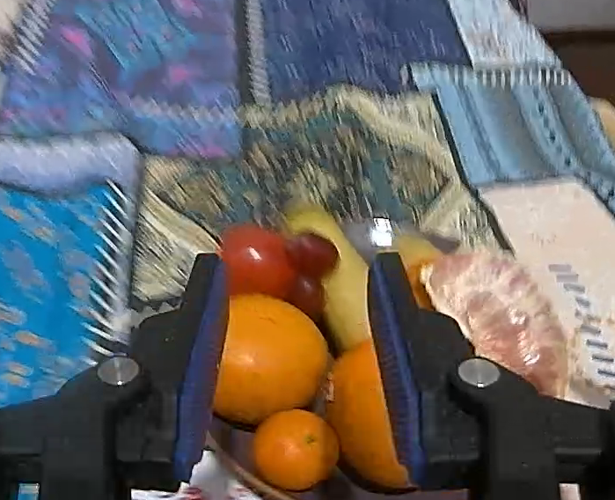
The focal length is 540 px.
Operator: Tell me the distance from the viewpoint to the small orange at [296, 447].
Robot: 201 mm
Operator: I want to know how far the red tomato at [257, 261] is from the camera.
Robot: 265 mm
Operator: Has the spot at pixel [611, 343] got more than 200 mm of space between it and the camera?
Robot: Yep
